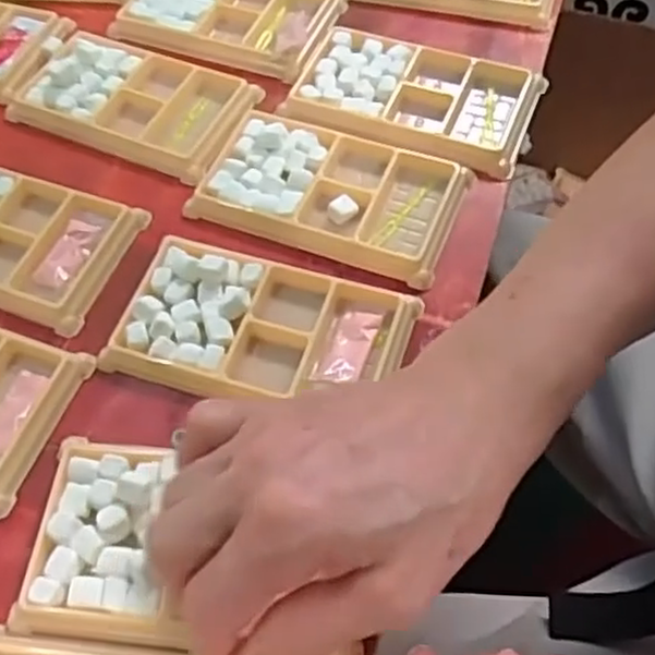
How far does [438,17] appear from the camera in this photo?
1.611ft

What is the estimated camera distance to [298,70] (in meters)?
0.469

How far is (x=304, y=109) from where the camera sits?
44.3cm

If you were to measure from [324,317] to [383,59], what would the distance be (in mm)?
178

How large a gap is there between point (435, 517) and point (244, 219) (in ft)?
0.718

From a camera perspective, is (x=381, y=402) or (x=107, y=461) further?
(x=107, y=461)

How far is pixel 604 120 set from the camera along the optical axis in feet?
3.085

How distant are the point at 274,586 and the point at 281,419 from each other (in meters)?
0.052

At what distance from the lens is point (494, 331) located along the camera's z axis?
0.897 feet

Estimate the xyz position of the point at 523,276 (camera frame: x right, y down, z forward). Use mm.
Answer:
(70, -19, 285)

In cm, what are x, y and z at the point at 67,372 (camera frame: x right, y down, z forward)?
(-12.1, 2.0, 36.7)

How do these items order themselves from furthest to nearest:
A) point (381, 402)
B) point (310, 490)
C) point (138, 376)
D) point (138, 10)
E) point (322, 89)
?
point (138, 10) → point (322, 89) → point (138, 376) → point (381, 402) → point (310, 490)

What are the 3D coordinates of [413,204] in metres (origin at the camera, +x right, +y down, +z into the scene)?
(0.046, -0.066, 0.418)

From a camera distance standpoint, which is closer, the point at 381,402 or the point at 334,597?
the point at 334,597

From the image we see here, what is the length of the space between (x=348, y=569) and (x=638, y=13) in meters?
0.769

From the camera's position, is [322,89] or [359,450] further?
[322,89]

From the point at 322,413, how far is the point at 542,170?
0.818m

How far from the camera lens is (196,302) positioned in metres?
0.382

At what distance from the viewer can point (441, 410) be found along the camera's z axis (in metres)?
0.257

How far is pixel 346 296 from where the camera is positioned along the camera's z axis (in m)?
0.385

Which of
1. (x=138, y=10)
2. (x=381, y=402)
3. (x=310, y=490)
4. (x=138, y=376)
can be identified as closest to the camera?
(x=310, y=490)

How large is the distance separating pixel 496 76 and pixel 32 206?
0.277 m

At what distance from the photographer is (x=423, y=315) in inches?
15.10
